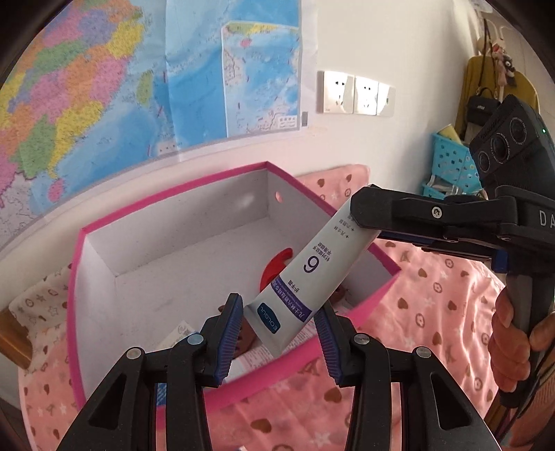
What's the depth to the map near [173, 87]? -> The distance from the camera to the map near [173, 87] comes out to 7.6 inches.
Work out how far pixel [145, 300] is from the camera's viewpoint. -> As far as I can tell, pixel [145, 300] is 9.6 inches from the camera.
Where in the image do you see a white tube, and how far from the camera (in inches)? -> [312, 271], 3.9 inches
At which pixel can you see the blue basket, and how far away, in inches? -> [451, 160], 21.4 inches
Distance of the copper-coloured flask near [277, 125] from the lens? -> This photo doesn't show any copper-coloured flask.
